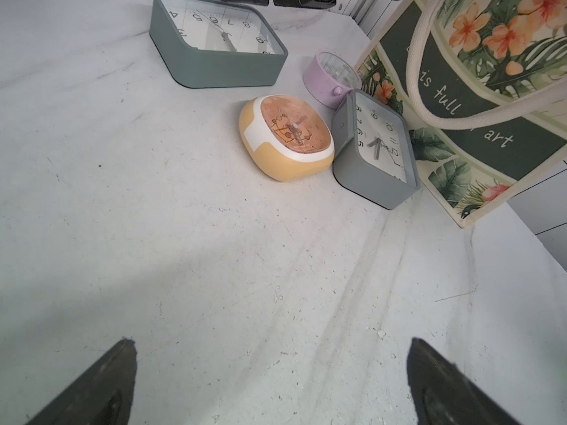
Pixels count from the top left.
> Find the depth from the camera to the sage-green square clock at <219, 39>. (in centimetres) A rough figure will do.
Approx. 32 centimetres.
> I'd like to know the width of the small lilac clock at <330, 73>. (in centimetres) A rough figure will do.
Approx. 7 centimetres.
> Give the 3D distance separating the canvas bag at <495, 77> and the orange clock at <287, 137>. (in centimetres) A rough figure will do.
Approx. 25 centimetres.
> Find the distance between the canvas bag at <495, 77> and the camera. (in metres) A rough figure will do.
Approx. 0.31 metres.
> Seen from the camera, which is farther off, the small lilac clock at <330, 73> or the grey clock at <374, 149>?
The small lilac clock.
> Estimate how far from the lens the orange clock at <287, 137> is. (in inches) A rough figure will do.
Approx. 11 inches.
